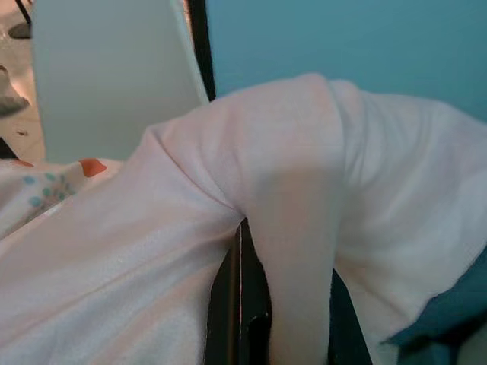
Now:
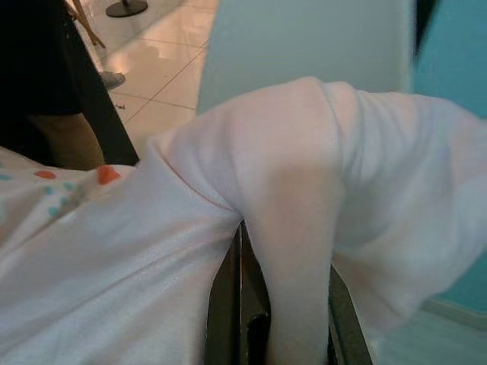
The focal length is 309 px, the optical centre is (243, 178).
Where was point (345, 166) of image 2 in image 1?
moved
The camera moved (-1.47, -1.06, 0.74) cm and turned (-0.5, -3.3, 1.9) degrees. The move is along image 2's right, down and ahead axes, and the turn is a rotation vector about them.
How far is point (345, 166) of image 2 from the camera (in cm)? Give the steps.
In image 1: it moved, so can't triangulate
Estimated depth ≈ 9.8 cm
